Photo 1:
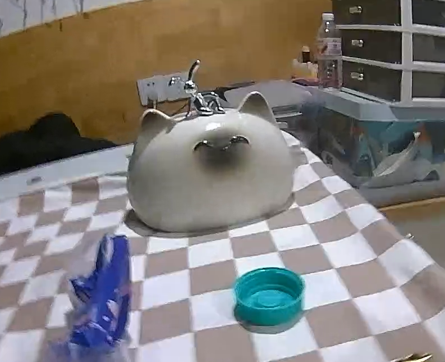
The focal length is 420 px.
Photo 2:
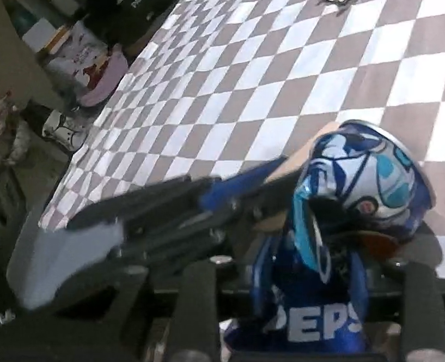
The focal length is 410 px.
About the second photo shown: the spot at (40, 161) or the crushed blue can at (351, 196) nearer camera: the crushed blue can at (351, 196)
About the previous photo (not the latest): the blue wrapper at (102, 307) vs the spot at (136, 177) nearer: the blue wrapper at (102, 307)
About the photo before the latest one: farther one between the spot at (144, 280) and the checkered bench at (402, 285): the spot at (144, 280)
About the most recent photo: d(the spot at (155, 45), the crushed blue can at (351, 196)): 28.3 in
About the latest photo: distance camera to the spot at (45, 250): 8.7 in
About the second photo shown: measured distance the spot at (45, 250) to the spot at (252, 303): 6.7 in
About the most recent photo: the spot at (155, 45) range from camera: 30.0 in
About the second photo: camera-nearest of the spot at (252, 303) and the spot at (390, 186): the spot at (252, 303)
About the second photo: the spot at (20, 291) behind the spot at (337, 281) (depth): 2.7 in
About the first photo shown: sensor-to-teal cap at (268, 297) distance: 11.4 in
